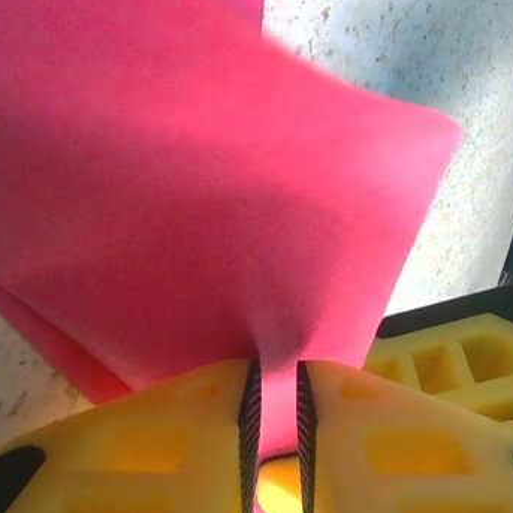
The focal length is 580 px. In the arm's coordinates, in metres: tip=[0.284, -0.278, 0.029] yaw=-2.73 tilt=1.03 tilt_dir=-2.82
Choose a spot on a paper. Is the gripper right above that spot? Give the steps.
Paper: pixel (91, 115)
Where the gripper would land: (261, 379)
Gap right in the picture ≈ -0.013 m
Gap up in the picture ≈ 0.049 m
Picture right, in the arm's axes = (cos(yaw), sin(yaw)) = (cos(-2.73), sin(-2.73)) = (-0.916, -0.400)
Picture up, in the arm's axes = (-sin(yaw), cos(yaw)) = (0.400, -0.916)
Move = gap right × picture right + gap up × picture up = -0.013 × (-0.916, -0.400) + 0.049 × (0.400, -0.916) = (0.032, -0.040) m
Target = tip + move = (0.284, -0.278) + (0.032, -0.040) = (0.316, -0.318) m
Distance to move = √(0.032² + (-0.040)²) = 0.051 m
Lined up (within 0.02 m)? 0.051 ≥ 0.02, so no
